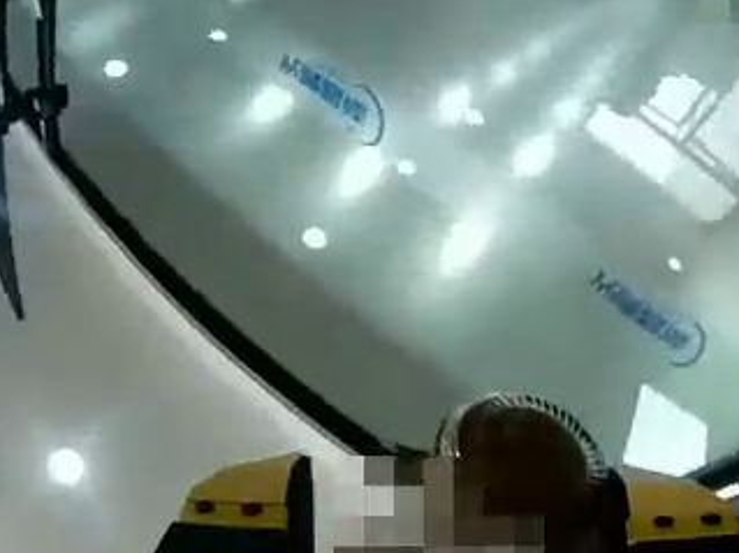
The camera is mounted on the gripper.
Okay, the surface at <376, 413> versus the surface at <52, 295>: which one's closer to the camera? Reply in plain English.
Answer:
It's the surface at <376, 413>.
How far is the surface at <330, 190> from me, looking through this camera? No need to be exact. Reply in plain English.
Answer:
Close to 1.0 metres.
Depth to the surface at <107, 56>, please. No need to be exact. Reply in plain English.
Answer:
I'd say 1.2 metres.
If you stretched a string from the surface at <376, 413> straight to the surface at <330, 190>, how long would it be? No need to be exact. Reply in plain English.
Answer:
About 0.7 metres apart.
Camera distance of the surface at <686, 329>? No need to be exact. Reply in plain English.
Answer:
The depth is 0.7 metres.
